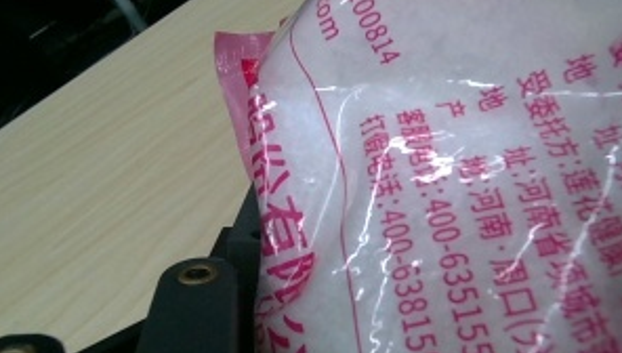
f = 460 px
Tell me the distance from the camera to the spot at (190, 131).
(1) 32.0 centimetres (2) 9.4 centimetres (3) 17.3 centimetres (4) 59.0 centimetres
(1) 32.0 centimetres
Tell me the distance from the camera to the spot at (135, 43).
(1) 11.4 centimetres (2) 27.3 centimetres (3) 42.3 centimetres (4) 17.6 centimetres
(3) 42.3 centimetres
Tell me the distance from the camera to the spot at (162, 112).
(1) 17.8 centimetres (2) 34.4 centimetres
(2) 34.4 centimetres
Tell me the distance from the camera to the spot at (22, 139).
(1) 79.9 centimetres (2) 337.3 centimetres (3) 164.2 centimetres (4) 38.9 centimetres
(4) 38.9 centimetres
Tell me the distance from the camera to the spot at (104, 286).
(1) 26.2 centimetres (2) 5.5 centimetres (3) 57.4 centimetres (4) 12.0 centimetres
(1) 26.2 centimetres
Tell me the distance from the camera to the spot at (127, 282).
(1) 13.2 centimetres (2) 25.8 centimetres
(2) 25.8 centimetres
